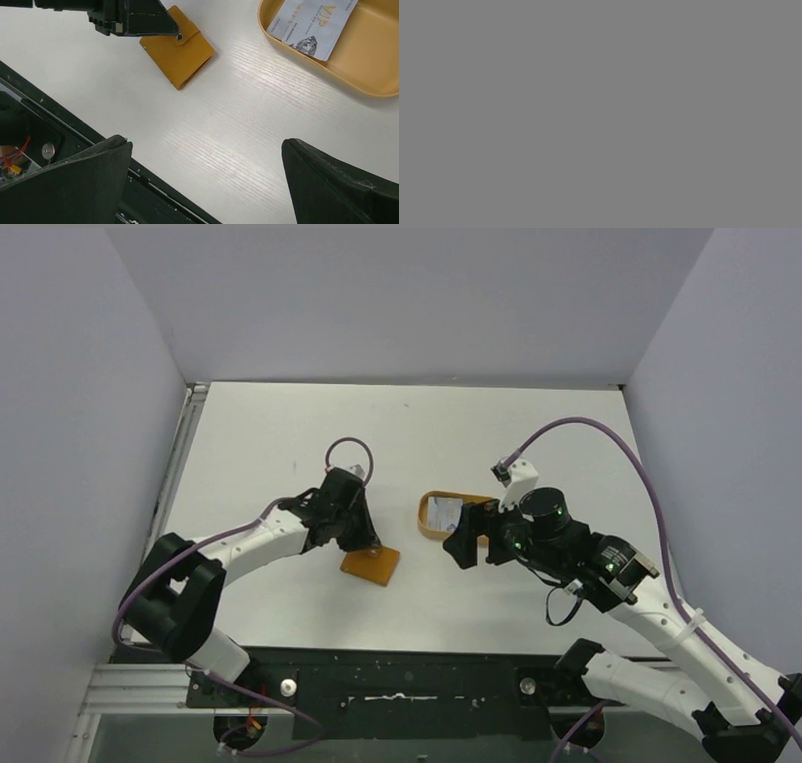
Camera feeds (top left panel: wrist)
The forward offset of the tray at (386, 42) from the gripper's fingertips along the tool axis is 18.0 cm.
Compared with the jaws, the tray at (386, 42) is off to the right.
